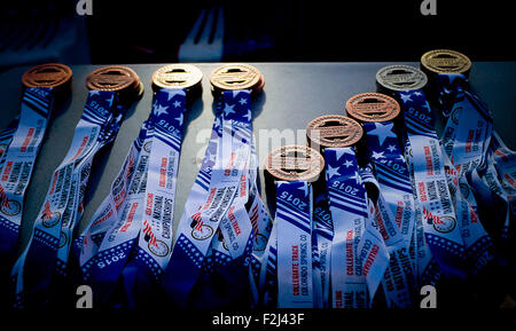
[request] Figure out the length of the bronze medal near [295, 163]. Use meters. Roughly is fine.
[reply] 0.06 m
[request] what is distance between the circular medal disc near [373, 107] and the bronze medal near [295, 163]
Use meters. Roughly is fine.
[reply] 0.13 m
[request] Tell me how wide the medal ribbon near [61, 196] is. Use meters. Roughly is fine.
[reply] 0.03 m
